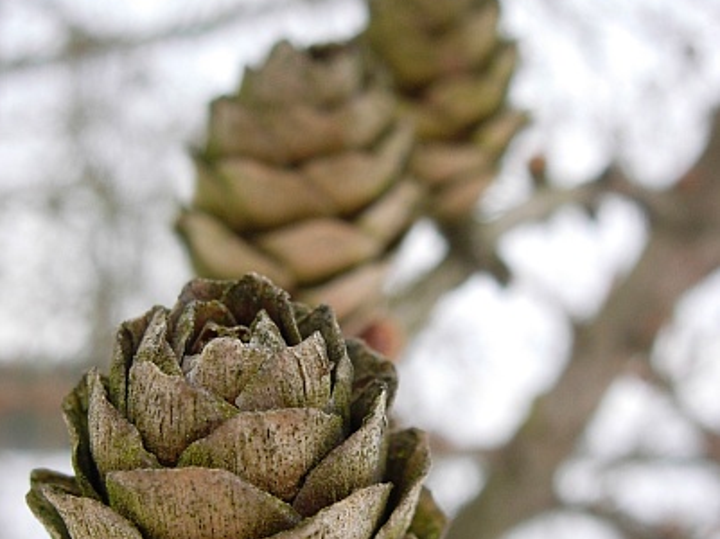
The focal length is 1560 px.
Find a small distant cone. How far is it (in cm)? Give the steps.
Location: (304, 182)
Edge pixels: (304, 300), (307, 49)
Size in pixels = sqrt((307 - 304)^2 + (300 - 49)^2) = 251 px
True size ≈ 2.1 cm
Distance from the camera = focal length * true size / size in pixels = 1560 * 2.1 / 251 = 13.1 cm
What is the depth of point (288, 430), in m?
0.088
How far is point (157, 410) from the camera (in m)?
0.089
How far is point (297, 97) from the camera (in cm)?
13.2
